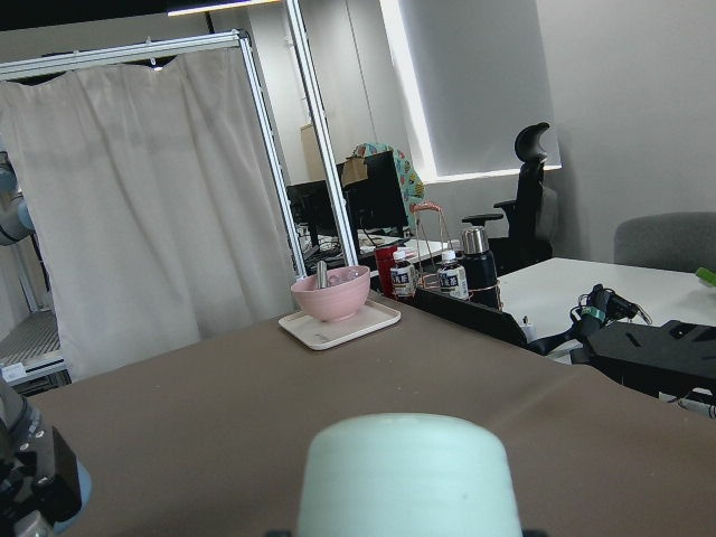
> Can you tell how far the spot at (237, 371) is from the camera?
1.1 meters.
> How far away from the viewer does the spot at (256, 214) sit?
1.9 meters.
> The spot at (3, 83) and the spot at (185, 449): which one is nearer to the camera?
The spot at (185, 449).
> Let me know the depth of the spot at (186, 342).
1.8 meters.
> Out of the spot at (158, 92) and the spot at (303, 462), which one is the farther away?
The spot at (158, 92).
> What distance is there between the spot at (186, 342) and the spot at (237, 371)?
0.9 meters.
